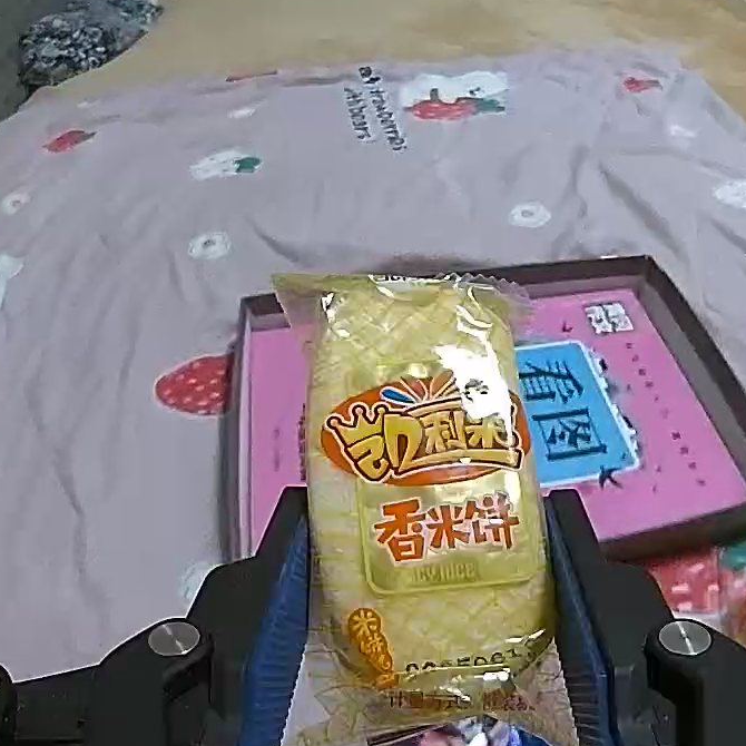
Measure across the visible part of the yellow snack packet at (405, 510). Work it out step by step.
Actual size ≈ 3.8 cm
Opposite edges: (310, 513), (540, 507)
Apparent size = √((540 − 310)² + (513 − 507)²) = 230 px
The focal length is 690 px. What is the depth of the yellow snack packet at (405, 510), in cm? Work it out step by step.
Depth = focal length × actual size ÷ apparent size = 690 × 3.8 ÷ 230 = 11.4 cm
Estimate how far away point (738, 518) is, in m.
0.340
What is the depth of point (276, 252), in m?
0.544
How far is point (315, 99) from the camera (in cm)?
79.3
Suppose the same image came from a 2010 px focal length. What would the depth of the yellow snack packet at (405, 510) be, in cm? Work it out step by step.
Depth = focal length × actual size ÷ apparent size = 2010 × 3.8 ÷ 230 = 33.2 cm
